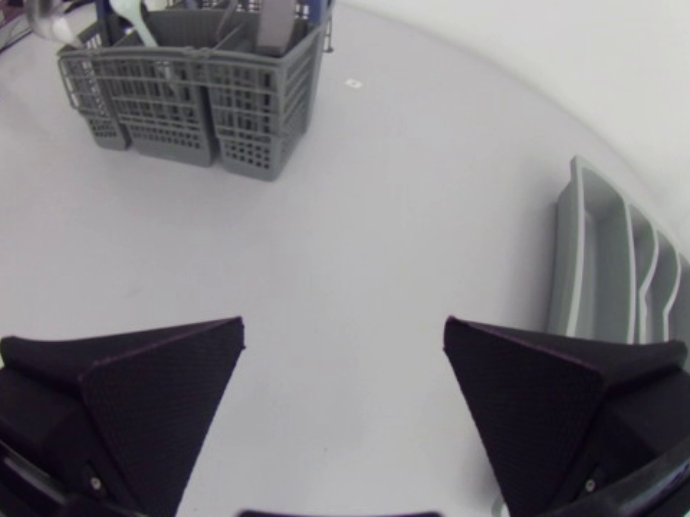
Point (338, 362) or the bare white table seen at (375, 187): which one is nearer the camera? Point (338, 362) is closer.
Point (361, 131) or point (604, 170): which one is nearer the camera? Point (361, 131) is closer.
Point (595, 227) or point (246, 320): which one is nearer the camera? Point (246, 320) is closer.
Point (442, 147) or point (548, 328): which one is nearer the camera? Point (548, 328) is closer.
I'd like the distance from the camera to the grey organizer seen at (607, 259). Estimated at 27.1 centimeters.
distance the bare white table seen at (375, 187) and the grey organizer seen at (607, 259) Around 26.6 centimeters.
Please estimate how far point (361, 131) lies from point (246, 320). Around 21.6 centimeters, point to point.
